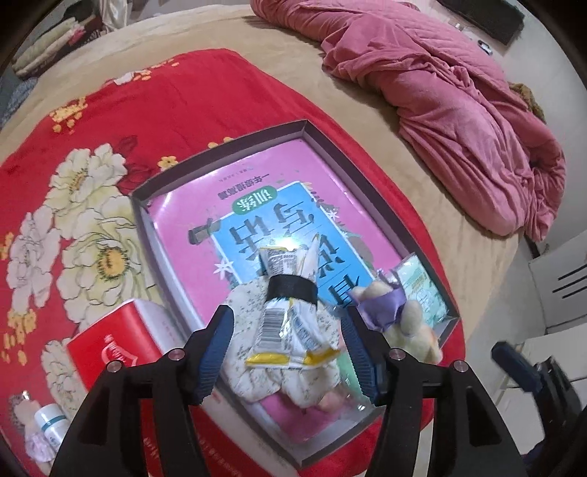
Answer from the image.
Operator: Tell me which of the red tissue box seen at (110, 341) and the purple bow seen at (386, 308) is more distant from the lens.
Robot: the purple bow
Operator: What's the depth of the floral cloth pouch seen at (242, 352) in this frame? Answer in m.
Robot: 0.151 m
Operator: Say which is more distant from the camera: the red floral blanket seen at (128, 110) or the green wipes pack seen at (422, 290).
Robot: the red floral blanket
Operator: Calculate the distance from the grey tray seen at (220, 156) to the surface at (221, 270). Answer in m.
Robot: 0.126 m
Operator: From this vantage point, how far off is the grey tray seen at (220, 156)? Answer in m.
Robot: 0.226 m
Operator: Give me the range from the camera to the surface at (196, 421). Answer in m.
Robot: 0.091 m
